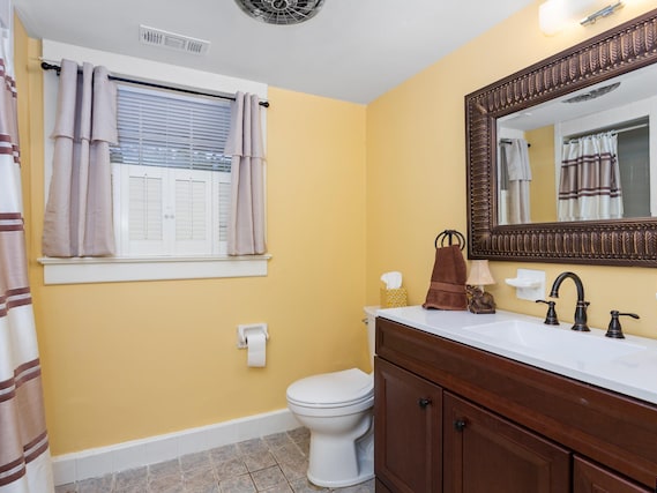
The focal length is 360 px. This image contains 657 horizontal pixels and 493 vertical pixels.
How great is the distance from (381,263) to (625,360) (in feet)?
5.19

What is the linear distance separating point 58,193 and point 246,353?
4.47ft

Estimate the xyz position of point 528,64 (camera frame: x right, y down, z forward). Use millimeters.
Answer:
(874, -799, 1585)

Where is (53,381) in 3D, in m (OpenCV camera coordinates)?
(-1.44, 0.71, 1.85)

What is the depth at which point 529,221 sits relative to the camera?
62.4 inches

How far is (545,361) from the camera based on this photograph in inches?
39.6

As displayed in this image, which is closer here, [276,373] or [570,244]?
[570,244]

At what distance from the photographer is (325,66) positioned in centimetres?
209

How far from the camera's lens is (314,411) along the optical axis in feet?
5.75

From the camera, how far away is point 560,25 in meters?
1.41

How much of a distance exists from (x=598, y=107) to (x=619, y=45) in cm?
20

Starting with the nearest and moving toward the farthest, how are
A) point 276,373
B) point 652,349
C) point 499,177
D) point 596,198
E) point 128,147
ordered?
point 652,349
point 596,198
point 499,177
point 128,147
point 276,373

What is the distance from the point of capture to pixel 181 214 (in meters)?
2.14

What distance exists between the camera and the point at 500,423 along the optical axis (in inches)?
44.3

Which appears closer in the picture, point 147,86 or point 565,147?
point 565,147

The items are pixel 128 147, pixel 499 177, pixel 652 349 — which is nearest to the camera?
pixel 652 349

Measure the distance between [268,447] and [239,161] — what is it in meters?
1.76

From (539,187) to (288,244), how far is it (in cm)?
149

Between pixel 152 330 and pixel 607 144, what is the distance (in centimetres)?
233

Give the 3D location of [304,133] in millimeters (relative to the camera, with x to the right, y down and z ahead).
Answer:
(-168, -779, 2467)

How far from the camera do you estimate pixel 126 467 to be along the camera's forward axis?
1973mm

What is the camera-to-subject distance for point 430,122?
209 centimetres

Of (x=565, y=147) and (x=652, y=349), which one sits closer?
(x=652, y=349)
